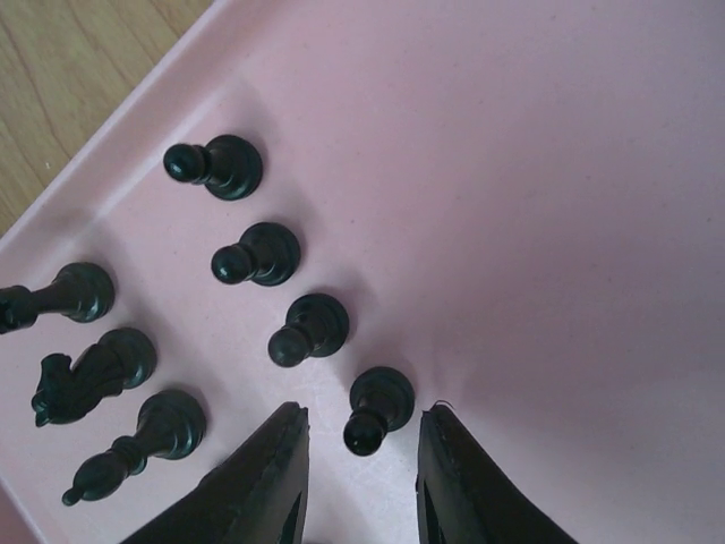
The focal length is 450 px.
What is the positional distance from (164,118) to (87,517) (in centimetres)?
13.1

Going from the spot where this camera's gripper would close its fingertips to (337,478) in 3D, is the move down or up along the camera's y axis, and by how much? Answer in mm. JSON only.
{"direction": "down", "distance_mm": 21}

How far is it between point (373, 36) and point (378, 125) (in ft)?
0.062

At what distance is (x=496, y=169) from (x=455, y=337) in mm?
38

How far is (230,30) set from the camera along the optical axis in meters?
0.098

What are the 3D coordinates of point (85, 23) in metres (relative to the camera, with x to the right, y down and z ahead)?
(-0.075, -0.067, 0.119)

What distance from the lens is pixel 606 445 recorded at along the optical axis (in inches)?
3.80

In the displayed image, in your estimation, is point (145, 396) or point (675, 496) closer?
point (675, 496)

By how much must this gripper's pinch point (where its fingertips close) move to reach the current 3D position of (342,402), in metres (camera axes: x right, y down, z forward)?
(-0.006, 0.000, 0.017)

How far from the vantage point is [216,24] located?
0.095m

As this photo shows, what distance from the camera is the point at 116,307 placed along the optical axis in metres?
0.127

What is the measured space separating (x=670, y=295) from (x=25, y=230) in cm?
15.6

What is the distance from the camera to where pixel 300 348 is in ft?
0.297

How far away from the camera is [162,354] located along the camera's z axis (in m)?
0.125

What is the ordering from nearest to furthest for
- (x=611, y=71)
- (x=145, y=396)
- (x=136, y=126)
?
(x=611, y=71)
(x=136, y=126)
(x=145, y=396)

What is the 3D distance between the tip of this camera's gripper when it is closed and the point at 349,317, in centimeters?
2.6

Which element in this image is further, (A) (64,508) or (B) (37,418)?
(A) (64,508)

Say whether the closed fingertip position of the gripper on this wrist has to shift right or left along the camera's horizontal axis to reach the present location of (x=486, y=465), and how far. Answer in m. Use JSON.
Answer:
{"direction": "right", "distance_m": 0.018}

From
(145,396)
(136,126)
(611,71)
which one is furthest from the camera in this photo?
(145,396)

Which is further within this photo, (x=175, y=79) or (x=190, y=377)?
(x=190, y=377)

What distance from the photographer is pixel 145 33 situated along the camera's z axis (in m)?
0.114

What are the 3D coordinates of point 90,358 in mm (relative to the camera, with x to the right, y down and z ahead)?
(-71, 23, 114)

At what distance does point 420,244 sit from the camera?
10.1 cm

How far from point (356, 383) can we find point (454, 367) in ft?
0.077

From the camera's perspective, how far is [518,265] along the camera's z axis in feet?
0.315

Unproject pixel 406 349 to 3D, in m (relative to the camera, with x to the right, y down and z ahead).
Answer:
(0.010, 0.019, 0.106)
